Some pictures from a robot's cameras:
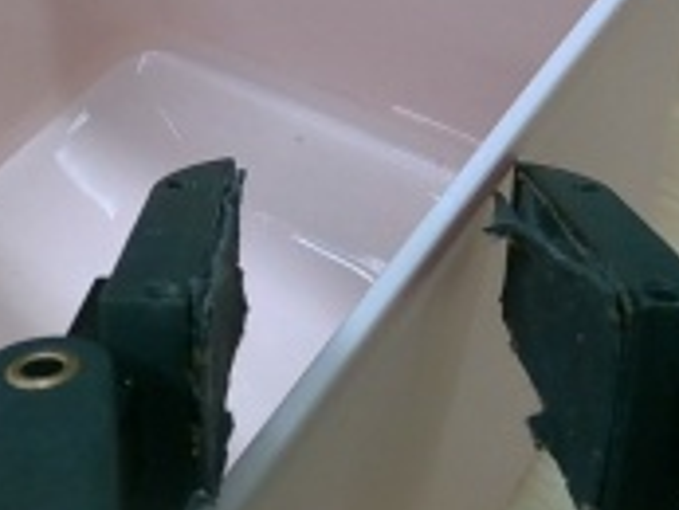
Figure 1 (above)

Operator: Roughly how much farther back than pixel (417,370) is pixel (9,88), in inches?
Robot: ~7.1 inches.
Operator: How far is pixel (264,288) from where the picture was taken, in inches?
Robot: ~9.6 inches.
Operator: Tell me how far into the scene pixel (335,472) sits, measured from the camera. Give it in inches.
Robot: ~3.7 inches.
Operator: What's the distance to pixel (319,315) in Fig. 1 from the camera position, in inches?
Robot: ~9.3 inches.
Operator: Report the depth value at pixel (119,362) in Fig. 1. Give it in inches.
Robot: ~2.9 inches.
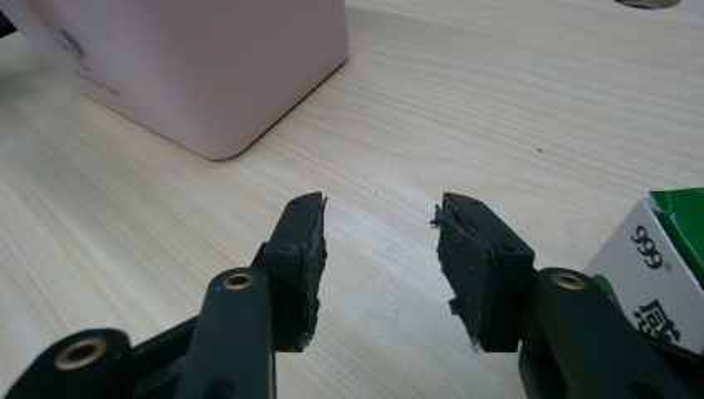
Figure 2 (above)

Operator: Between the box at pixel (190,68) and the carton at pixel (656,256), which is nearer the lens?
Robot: The carton.
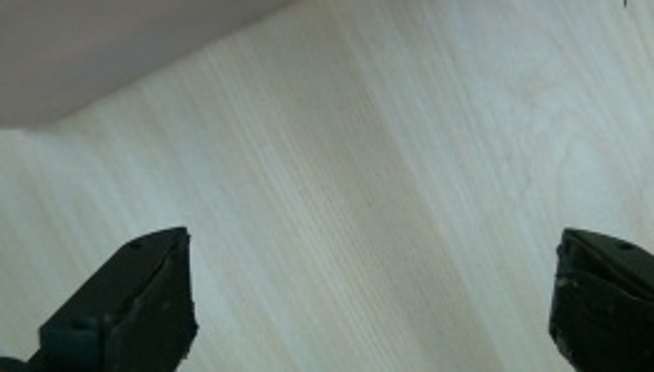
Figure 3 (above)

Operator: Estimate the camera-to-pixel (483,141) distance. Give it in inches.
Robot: ~9.0 inches.
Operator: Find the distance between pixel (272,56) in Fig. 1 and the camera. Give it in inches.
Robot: ~11.0 inches.
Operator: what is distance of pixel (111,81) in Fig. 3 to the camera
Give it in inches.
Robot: ~7.8 inches.
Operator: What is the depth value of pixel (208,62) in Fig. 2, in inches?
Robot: ~7.3 inches.
